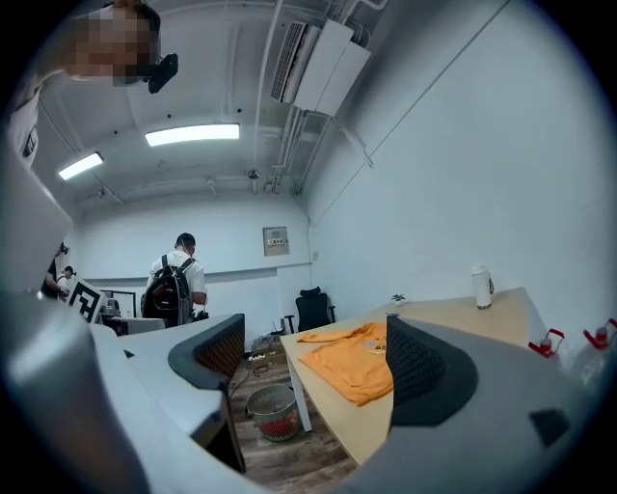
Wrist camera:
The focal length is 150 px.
> What's the z-distance of the spot at pixel column 259, row 114 from the camera in meters? Answer in a sentence.
The camera is 1.55 m from the spot at pixel column 259, row 114.
> How far is the spot at pixel column 372, row 162 to the spot at pixel column 214, row 272 in meters? Answer in a sentence.
The distance is about 2.62 m.
> Depth reading at the spot at pixel column 290, row 195 in meters? Answer in a sentence.
I'd say 2.92 m.
